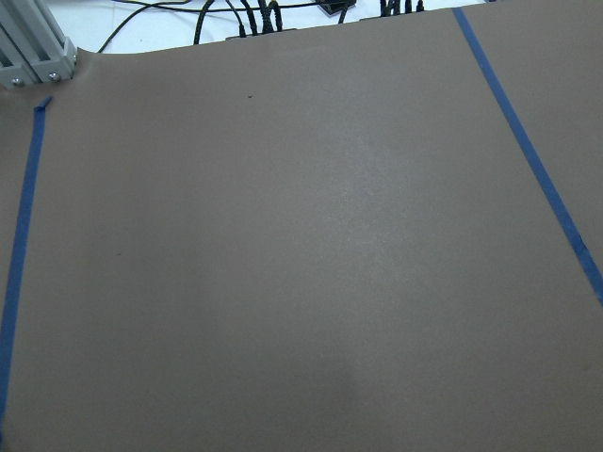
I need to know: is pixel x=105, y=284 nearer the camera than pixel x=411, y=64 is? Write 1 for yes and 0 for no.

1

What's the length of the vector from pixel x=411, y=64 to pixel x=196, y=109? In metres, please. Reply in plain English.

0.200 m

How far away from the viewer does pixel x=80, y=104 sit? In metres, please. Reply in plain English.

About 0.390 m from the camera.

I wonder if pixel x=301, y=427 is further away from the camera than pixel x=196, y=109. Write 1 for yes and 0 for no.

0

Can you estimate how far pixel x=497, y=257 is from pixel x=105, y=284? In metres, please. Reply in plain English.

Estimated: 0.277 m.

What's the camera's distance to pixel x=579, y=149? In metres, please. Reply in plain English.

Pixel x=579, y=149 sits about 0.348 m away.

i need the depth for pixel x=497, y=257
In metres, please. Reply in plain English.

0.306 m from the camera.

